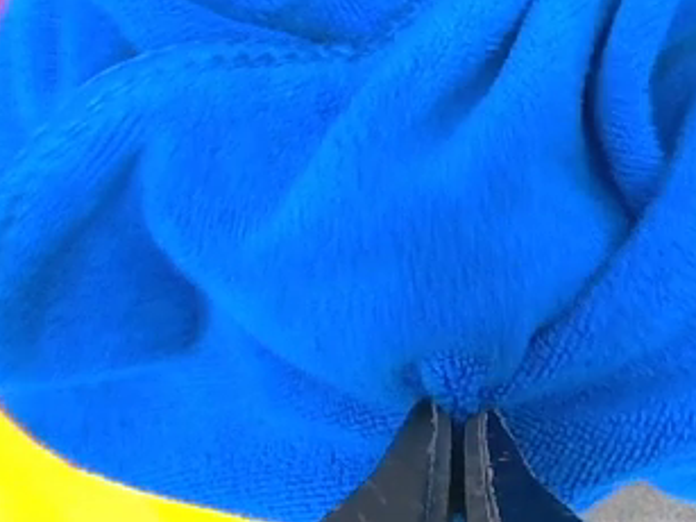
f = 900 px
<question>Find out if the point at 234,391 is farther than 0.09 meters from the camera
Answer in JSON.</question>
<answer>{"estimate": true}</answer>
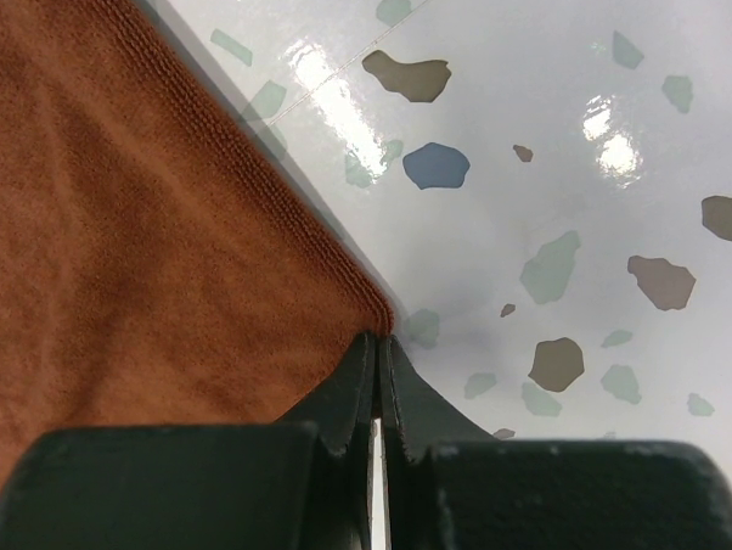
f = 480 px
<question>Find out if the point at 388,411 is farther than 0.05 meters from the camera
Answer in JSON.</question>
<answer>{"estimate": true}</answer>
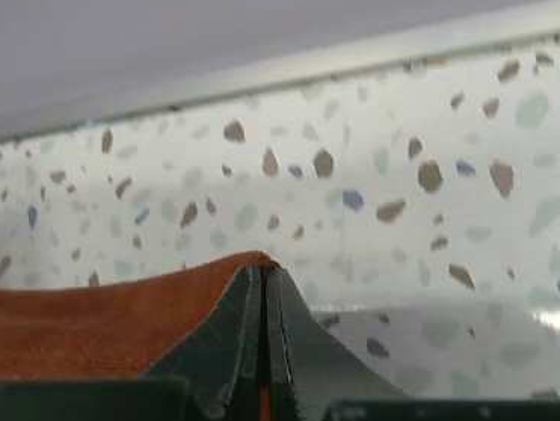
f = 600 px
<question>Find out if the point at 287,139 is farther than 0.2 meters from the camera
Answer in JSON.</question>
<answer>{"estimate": true}</answer>
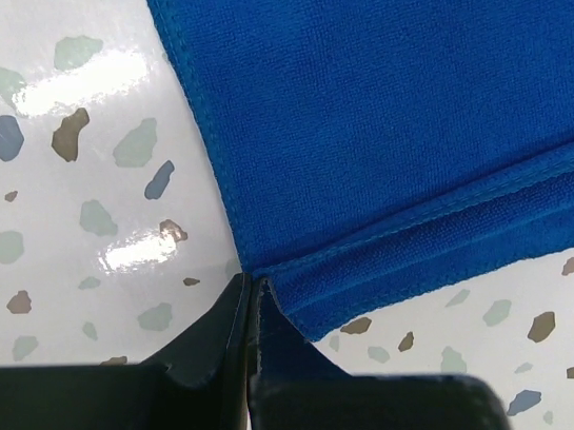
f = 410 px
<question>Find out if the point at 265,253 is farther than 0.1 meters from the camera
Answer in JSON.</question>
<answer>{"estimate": true}</answer>
